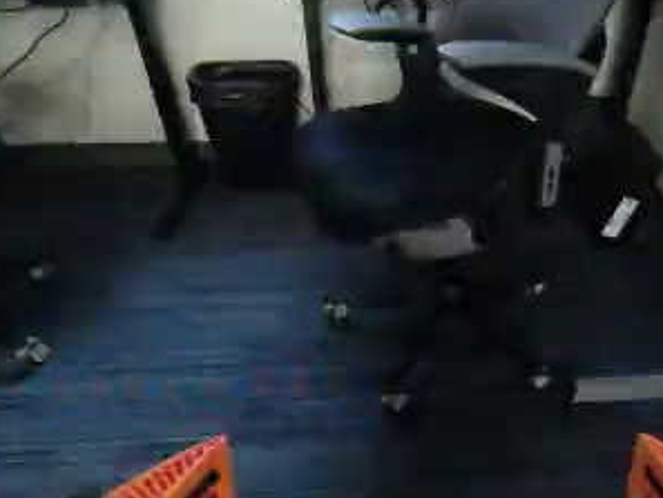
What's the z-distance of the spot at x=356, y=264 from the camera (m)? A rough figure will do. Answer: 1.71
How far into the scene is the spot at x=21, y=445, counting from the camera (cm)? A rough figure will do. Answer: 124
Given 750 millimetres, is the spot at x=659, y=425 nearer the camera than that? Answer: No.
